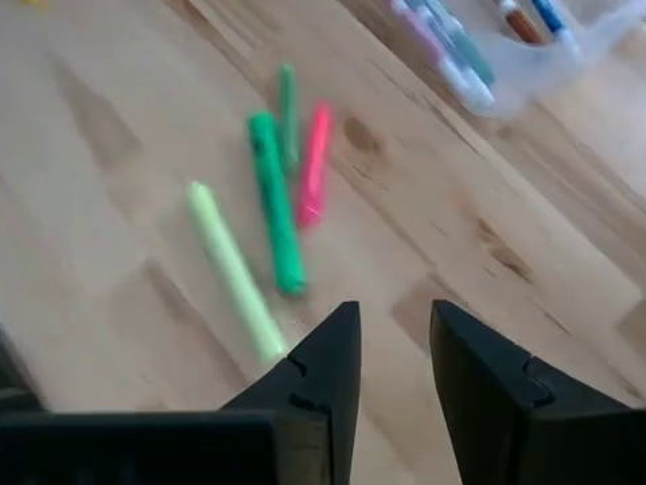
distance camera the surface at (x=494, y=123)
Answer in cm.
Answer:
About 30.6 centimetres
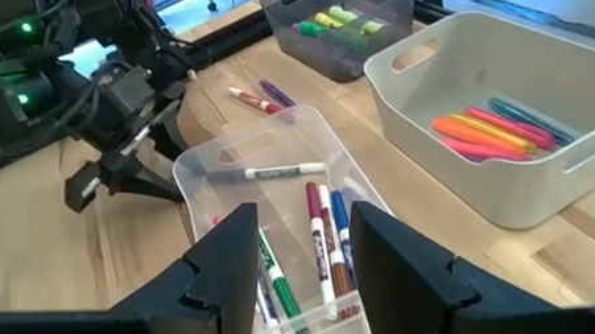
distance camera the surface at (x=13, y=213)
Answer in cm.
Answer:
About 51.9 centimetres
